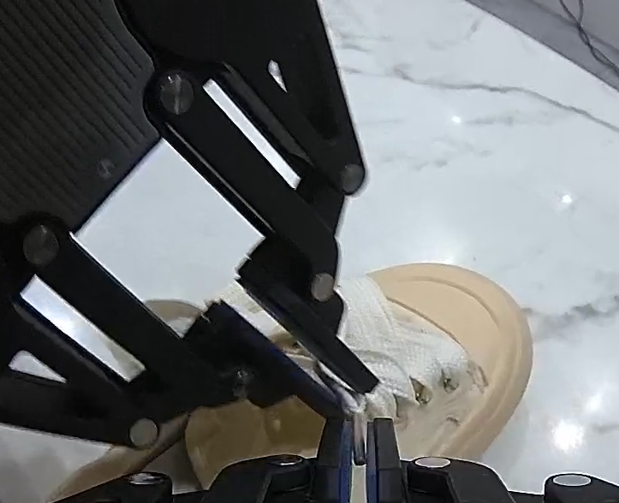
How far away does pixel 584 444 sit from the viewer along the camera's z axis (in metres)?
0.298

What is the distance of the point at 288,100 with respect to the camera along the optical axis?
13.7 centimetres

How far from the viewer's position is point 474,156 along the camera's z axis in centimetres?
44.7

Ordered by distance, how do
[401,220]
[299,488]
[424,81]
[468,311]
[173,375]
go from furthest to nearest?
1. [424,81]
2. [401,220]
3. [468,311]
4. [173,375]
5. [299,488]

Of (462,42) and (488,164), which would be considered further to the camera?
(462,42)

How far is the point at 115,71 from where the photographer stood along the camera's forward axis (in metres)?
0.111

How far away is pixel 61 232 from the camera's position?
0.113 metres

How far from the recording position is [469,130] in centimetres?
46.8

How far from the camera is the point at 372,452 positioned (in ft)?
0.380

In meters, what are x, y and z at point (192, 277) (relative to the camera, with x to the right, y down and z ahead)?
(-0.066, 0.014, 0.355)

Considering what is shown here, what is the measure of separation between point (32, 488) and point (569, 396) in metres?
0.276

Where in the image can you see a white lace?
[409, 336]

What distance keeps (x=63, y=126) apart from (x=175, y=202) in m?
0.290

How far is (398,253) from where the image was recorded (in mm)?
379

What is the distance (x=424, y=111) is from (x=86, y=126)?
0.399 m

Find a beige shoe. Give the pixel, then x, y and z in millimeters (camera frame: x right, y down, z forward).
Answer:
(476,320), at (72, 30, 270)

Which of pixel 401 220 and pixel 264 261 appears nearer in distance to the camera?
pixel 264 261

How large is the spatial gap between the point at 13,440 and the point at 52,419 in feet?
0.627

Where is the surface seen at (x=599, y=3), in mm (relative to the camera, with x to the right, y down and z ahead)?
(728, -645, 1436)
